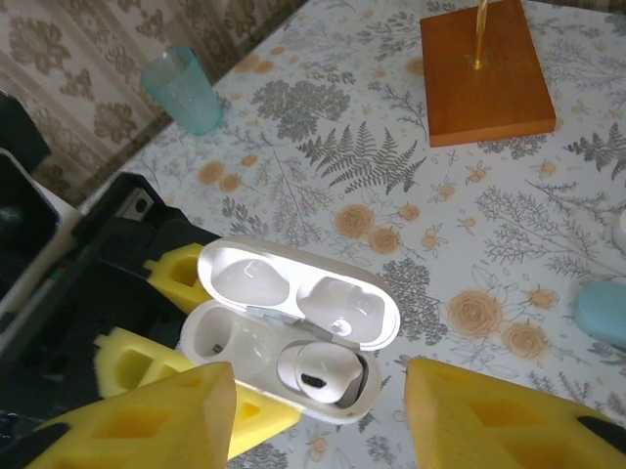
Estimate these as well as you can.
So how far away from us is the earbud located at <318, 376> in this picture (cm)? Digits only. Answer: 10.2
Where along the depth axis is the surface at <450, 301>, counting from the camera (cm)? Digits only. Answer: 33.0
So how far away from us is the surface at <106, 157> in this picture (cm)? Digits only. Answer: 62.5
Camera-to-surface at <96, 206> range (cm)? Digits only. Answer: 14.9
